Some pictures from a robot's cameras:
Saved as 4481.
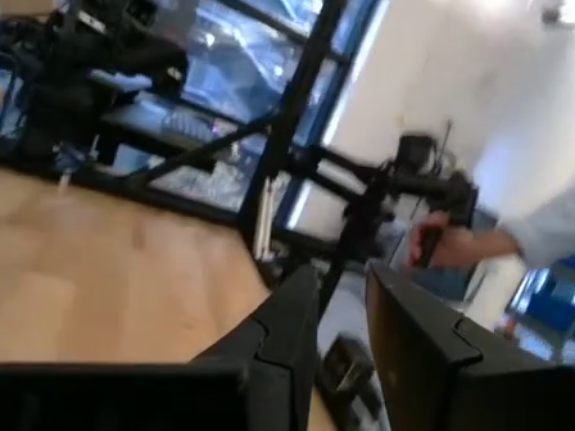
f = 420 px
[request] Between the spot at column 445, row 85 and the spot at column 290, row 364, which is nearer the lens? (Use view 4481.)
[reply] The spot at column 290, row 364
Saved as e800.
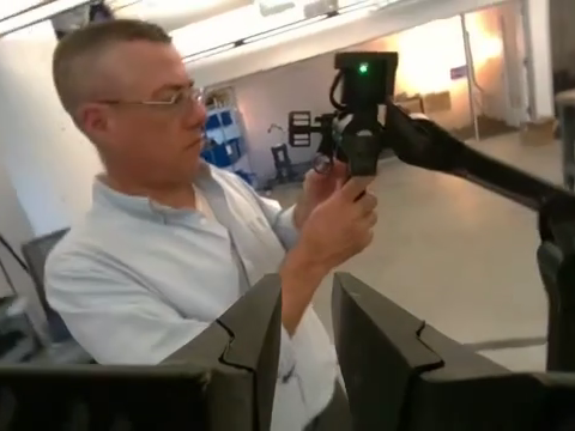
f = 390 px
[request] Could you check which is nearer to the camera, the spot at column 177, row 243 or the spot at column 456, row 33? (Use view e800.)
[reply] The spot at column 177, row 243
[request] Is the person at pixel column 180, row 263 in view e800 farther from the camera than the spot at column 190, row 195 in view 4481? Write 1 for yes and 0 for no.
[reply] 0
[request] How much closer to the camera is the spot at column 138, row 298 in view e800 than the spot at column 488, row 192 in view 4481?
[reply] 2.056m
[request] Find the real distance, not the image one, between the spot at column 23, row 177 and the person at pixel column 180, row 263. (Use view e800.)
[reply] Approx. 2.836m
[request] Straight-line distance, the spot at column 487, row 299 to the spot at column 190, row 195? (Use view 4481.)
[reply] Approx. 2.370m
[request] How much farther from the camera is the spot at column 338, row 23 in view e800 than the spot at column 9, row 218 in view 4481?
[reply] 3.444m
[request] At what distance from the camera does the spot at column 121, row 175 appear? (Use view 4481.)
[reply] Approx. 0.724m
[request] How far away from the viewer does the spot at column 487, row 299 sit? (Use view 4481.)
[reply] Approx. 2.577m
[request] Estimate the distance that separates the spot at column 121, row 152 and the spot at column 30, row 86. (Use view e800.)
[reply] Approx. 2.885m
